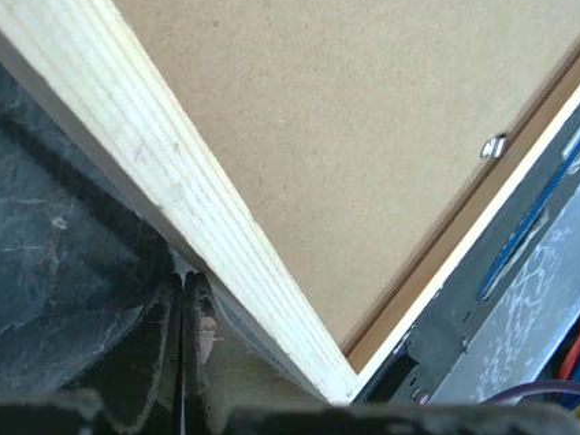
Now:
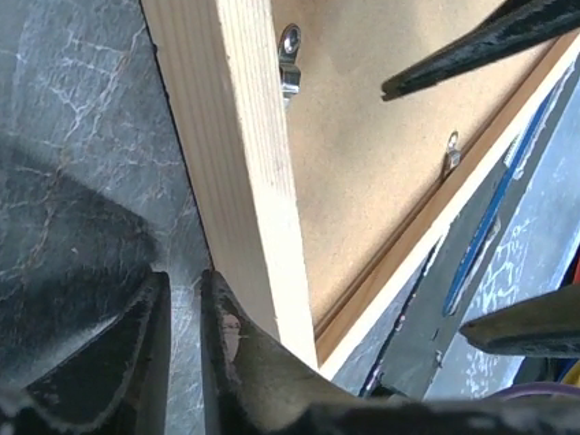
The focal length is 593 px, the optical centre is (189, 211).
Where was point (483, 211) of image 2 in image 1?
[535, 197]
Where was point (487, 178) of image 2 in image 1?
[546, 161]
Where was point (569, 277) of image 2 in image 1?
out of view
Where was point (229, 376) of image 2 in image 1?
on the gripper
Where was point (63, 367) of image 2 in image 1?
on the gripper
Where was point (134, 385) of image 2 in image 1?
on the gripper
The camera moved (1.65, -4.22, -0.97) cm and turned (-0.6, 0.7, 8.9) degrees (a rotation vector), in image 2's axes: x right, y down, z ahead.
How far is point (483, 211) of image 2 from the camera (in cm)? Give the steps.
In image 1: (535, 197)
Lens distortion: small
Without the rotation = (535, 197) rotated by (0.6, -0.7, -8.9) degrees = (519, 138)
Shift in y = 138 − 211 = -73 px
Pixels from centre = 138 − 211 = -73 px
Depth = (focal length × move down − pixels from centre × move ahead) / shift = (593 × (-4.22) − (-73) × (-0.97)) / (-73) = (-2502.46 − 70.81) / (-73) = -2573.27 / (-73) = 35.3 cm
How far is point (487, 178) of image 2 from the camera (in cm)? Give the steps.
In image 1: (546, 161)
Lens distortion: small
Without the rotation = (546, 161) rotated by (0.6, -0.7, -8.9) degrees = (524, 101)
Shift in y = 101 − 178 = -77 px
Pixels from centre = 101 − 211 = -110 px
Depth = (focal length × move down − pixels from centre × move ahead) / shift = (593 × (-4.22) − (-110) × (-0.97)) / (-77) = (-2502.46 − 106.7) / (-77) = -2609.16 / (-77) = 33.9 cm
